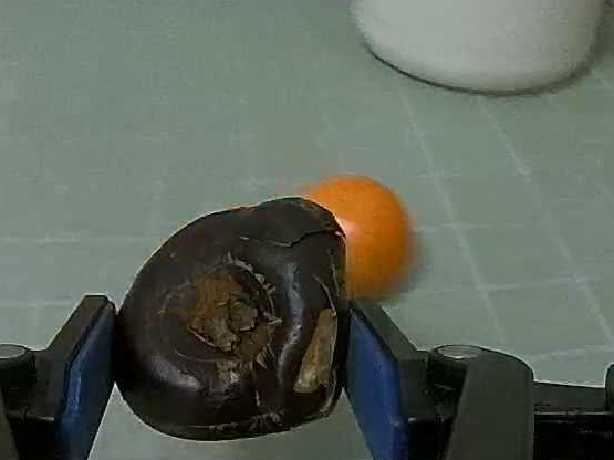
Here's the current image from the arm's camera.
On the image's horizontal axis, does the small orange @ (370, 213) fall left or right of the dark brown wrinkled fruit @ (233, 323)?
right
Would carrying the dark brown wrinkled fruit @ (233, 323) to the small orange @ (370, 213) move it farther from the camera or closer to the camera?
farther
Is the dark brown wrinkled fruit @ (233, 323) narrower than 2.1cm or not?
no
